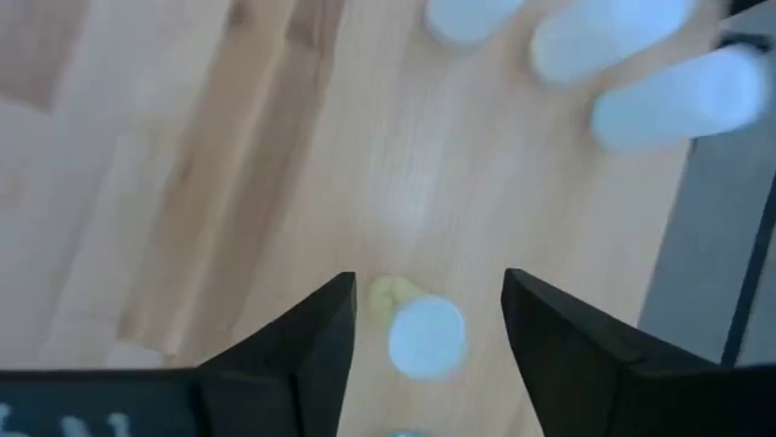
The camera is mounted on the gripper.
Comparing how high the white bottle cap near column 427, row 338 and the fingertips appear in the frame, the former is lower.
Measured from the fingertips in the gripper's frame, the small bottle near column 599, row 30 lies 7.1 cm to the right, 7.2 cm up and 7.4 cm forward.
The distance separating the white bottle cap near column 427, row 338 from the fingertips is 2.3 cm.
